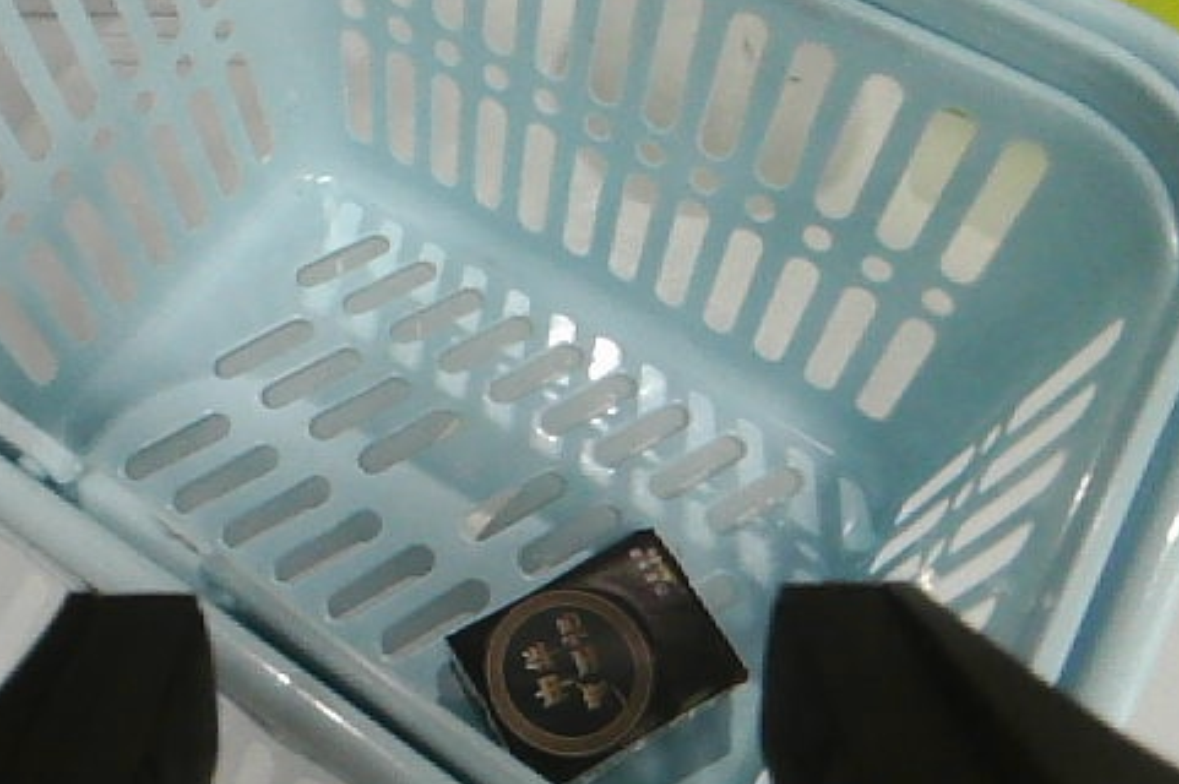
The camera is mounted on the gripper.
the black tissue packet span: 72 mm.
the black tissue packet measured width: 50 mm.
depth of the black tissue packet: 355 mm.
